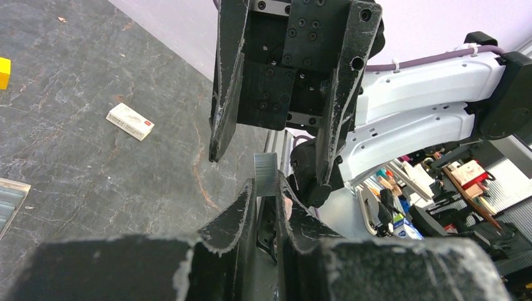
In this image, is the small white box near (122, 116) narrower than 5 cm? Yes.
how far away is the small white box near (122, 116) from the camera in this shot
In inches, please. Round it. It's 15 in away.
